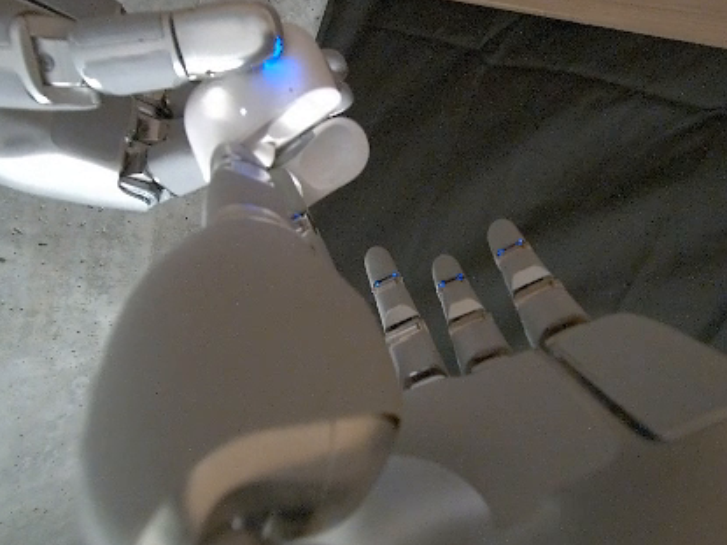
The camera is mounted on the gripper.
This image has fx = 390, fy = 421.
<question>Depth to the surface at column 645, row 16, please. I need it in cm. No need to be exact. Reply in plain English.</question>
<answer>The surface at column 645, row 16 lies at roughly 39 centimeters from the camera.</answer>
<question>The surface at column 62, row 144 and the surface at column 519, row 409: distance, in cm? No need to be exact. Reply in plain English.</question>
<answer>As the crow flies, the surface at column 62, row 144 to the surface at column 519, row 409 is 20 centimeters.</answer>
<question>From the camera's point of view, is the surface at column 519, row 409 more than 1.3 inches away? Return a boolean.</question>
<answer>True</answer>
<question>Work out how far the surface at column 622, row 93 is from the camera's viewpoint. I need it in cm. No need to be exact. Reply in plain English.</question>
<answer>The camera is separated from the surface at column 622, row 93 by 44 centimeters.</answer>
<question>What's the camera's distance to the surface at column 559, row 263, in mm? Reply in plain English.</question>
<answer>In camera coordinates, the surface at column 559, row 263 has a depth of 499 millimeters.</answer>
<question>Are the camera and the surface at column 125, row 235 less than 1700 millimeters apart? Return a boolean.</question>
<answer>True</answer>
